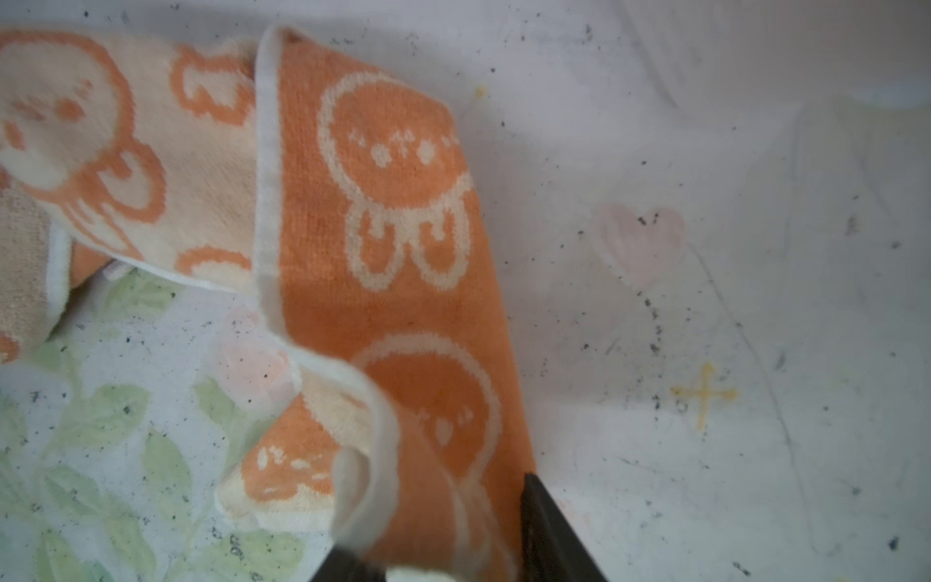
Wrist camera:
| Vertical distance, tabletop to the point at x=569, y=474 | 0 mm |
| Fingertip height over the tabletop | 53 mm |
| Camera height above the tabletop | 141 mm |
